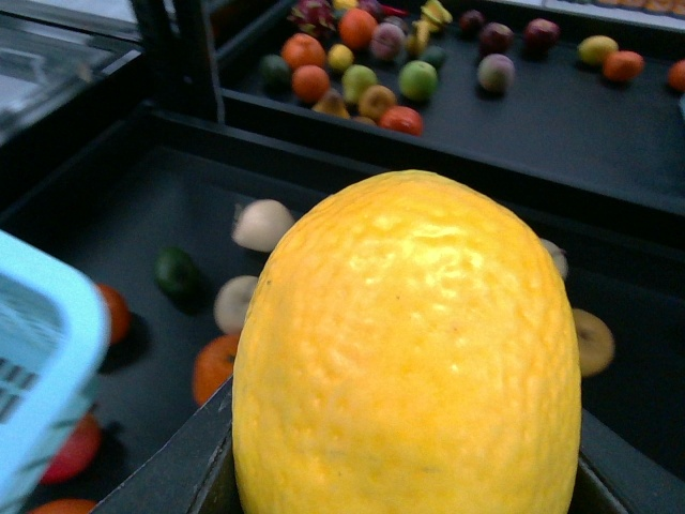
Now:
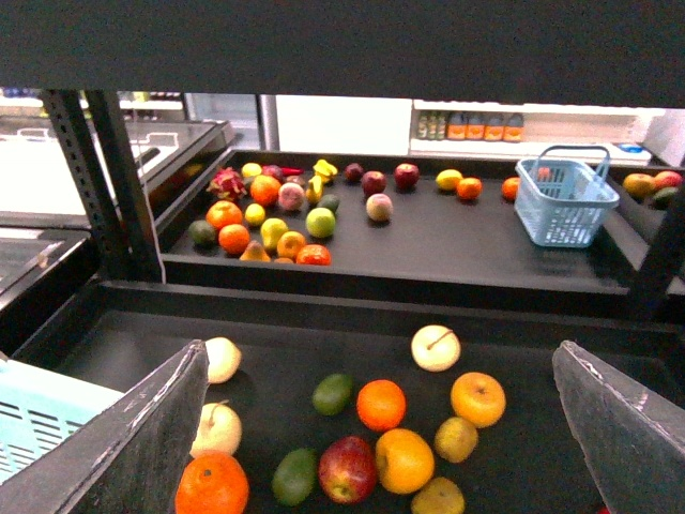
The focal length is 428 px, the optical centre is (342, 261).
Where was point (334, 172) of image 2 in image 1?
[447, 20]
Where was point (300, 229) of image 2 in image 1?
[391, 85]
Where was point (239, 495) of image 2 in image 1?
hidden
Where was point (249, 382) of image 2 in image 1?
hidden
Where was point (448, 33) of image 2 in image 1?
out of view
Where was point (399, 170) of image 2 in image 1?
[533, 28]
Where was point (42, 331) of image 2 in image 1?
[83, 156]
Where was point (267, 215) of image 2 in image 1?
[354, 61]
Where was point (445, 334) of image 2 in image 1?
[554, 253]
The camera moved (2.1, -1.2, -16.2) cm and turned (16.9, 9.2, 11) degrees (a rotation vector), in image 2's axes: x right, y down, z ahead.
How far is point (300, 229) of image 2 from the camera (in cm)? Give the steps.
Same point in image 1: (391, 85)
Lens distortion: small
Corrected for the turn = (391, 85) rotated by (-16.9, -9.2, -11) degrees = (301, 221)
Shift in y = 221 - 229 = -8 px, too small to triangulate
Depth by eye ≈ 128.1 cm
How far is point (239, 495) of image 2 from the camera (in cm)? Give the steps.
Same point in image 1: hidden, so can't triangulate
Depth by eye ≈ 55.1 cm
